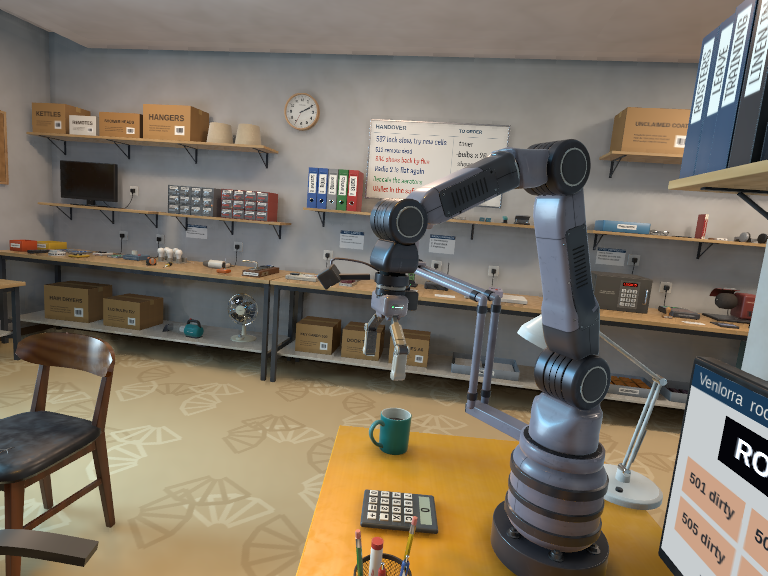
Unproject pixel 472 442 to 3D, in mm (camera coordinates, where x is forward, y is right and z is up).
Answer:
(1273, 244, -426)

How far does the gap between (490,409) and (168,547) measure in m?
1.507

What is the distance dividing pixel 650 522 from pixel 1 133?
5056 millimetres

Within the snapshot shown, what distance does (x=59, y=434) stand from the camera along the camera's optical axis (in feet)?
5.428

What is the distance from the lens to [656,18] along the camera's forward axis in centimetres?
273.8

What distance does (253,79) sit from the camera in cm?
393.0

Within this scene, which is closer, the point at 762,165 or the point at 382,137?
the point at 762,165

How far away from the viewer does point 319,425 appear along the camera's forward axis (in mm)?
2917

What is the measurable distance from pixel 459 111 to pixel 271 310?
2.337 metres

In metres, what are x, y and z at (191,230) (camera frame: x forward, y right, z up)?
(4.208, -1.753, 0.524)

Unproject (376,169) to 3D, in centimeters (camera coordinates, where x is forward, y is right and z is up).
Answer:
(384.5, -6.2, 98.6)

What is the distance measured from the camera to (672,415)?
3.571 meters

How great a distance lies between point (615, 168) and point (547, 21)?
46.73 inches

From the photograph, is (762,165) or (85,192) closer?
(762,165)

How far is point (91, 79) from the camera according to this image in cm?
418.3

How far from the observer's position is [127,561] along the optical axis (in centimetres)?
169.9

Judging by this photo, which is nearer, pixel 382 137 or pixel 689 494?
pixel 689 494

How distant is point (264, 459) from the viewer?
8.096ft

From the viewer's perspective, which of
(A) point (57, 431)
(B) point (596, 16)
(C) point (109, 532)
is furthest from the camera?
(B) point (596, 16)

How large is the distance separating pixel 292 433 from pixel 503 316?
1.973 metres

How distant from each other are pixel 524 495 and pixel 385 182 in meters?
3.293

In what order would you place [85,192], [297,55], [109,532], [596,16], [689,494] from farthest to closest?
[85,192] > [297,55] > [596,16] > [109,532] > [689,494]

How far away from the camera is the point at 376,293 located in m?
0.611
